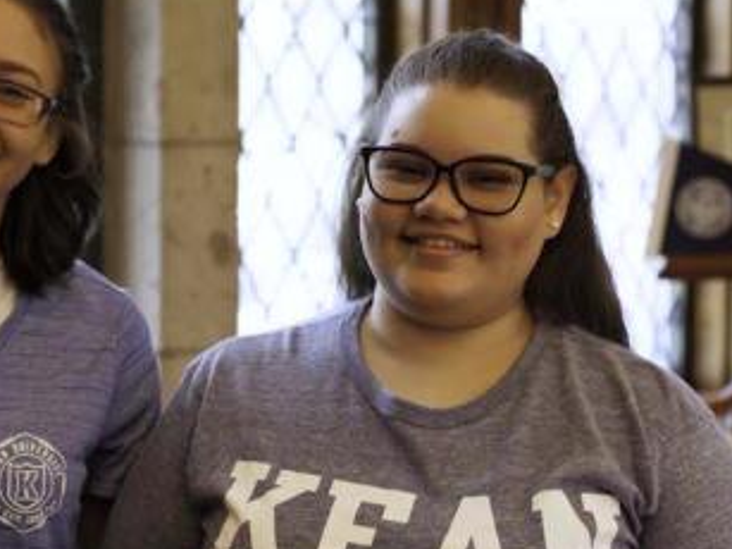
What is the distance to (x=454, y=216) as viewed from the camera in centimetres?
172

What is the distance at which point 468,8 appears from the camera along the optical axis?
388 cm

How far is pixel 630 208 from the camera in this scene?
4430 millimetres

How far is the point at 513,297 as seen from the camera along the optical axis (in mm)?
1821

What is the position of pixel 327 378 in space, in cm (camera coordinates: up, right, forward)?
(-8, -3, 182)

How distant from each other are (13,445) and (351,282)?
1.15 feet

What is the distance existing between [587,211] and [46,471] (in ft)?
1.64

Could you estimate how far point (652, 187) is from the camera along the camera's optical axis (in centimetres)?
446

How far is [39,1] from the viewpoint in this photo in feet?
5.81

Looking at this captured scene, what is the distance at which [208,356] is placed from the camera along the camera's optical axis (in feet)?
6.16

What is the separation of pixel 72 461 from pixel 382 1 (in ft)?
7.39

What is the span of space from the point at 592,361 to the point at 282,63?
6.59 ft

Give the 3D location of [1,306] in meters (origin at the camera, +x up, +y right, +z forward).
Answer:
(-0.03, -0.29, 1.79)

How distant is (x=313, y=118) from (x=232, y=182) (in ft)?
1.34

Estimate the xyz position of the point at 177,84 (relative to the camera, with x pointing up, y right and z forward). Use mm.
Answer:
(285, -283, 3365)

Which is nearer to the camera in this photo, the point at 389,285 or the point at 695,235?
the point at 389,285

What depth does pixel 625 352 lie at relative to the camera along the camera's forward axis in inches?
72.9

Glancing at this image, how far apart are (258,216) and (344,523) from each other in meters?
2.05

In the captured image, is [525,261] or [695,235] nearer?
[525,261]

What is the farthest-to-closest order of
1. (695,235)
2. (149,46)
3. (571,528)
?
1. (695,235)
2. (149,46)
3. (571,528)

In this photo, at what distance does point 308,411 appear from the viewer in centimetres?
180

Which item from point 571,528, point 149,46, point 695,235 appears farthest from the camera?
point 695,235

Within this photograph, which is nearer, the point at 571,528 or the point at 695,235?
the point at 571,528
